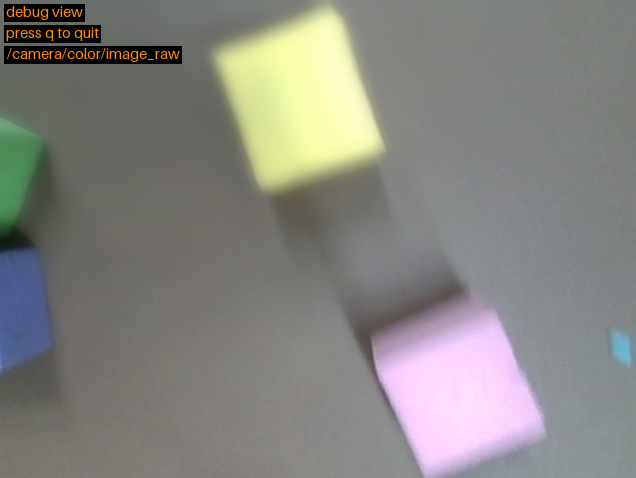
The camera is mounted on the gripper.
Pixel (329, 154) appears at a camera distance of 0.293 metres.
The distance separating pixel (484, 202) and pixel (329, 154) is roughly 0.104 metres.
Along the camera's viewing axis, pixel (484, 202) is 0.352 metres out.
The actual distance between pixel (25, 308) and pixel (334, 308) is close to 0.170 metres.
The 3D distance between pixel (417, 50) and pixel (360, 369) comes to 0.174 metres.
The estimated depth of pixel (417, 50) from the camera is 0.348 metres.
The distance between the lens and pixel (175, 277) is 0.359 metres.
